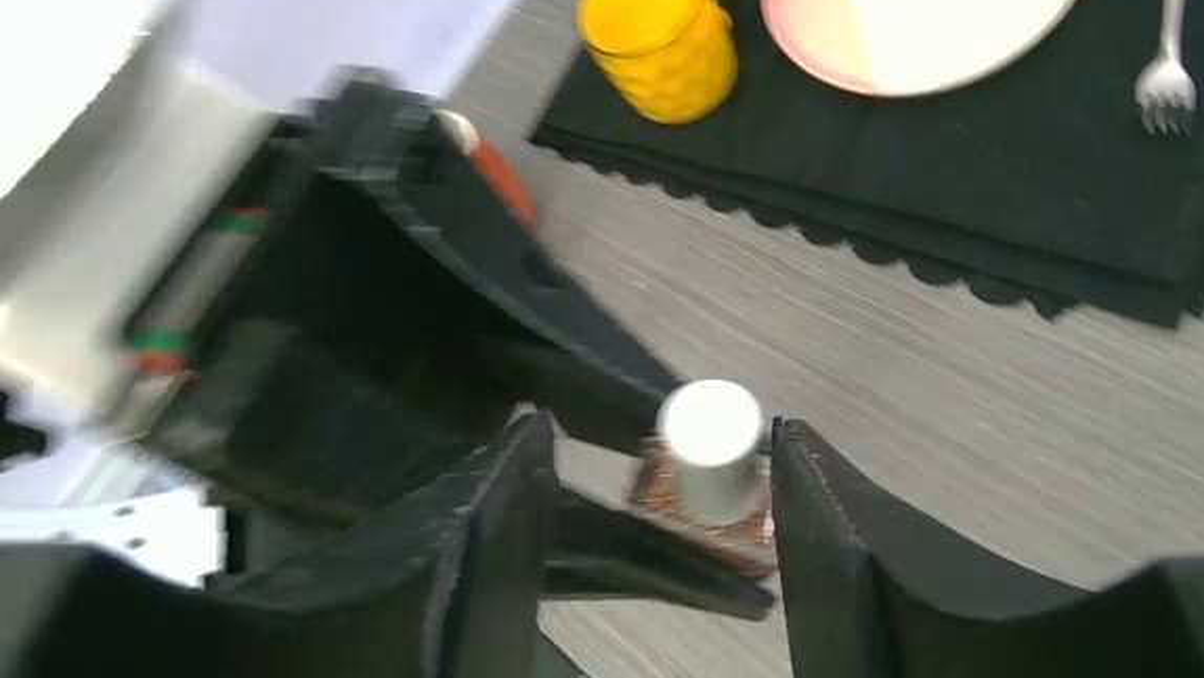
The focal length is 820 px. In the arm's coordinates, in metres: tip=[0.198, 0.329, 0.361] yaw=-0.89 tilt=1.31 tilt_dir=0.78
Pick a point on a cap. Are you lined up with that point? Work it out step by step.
Cap: at (710, 427)
Spot straight below the gripper: (684, 458)
Error right in the image ~ 0.014 m
Error up in the image ~ -0.004 m
Image right, in the arm's axes = (cos(yaw), sin(yaw)) = (cos(-0.89), sin(-0.89)) = (0.629, -0.777)
Image up, in the arm's axes = (-sin(yaw), cos(yaw)) = (0.777, 0.629)
Move = error right * image right + error up * image up = 0.014 * (0.629, -0.777) + (-0.004) * (0.777, 0.629) = (0.006, -0.013) m
Target = tip + move = (0.198, 0.329) + (0.006, -0.013) = (0.204, 0.316) m
Length of the move = sqrt(0.006**2 + (-0.013)**2) = 0.014 m
Lined up (within 0.02 m)? 0.014 < 0.02, so yes
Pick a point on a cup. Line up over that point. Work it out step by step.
Cup: at (657, 32)
Spot straight below the gripper: (684, 458)
Error right in the image ~ -0.104 m
Error up in the image ~ 0.348 m
Image right, in the arm's axes = (cos(yaw), sin(yaw)) = (cos(-0.89), sin(-0.89)) = (0.629, -0.777)
Image up, in the arm's axes = (-sin(yaw), cos(yaw)) = (0.777, 0.629)
Move = error right * image right + error up * image up = -0.104 * (0.629, -0.777) + 0.348 * (0.777, 0.629) = (0.205, 0.300) m
Target = tip + move = (0.198, 0.329) + (0.205, 0.300) = (0.403, 0.629) m
Length of the move = sqrt(0.205**2 + 0.300**2) = 0.363 m
Lined up before moving (within 0.02 m)? 0.363 >= 0.02, so no
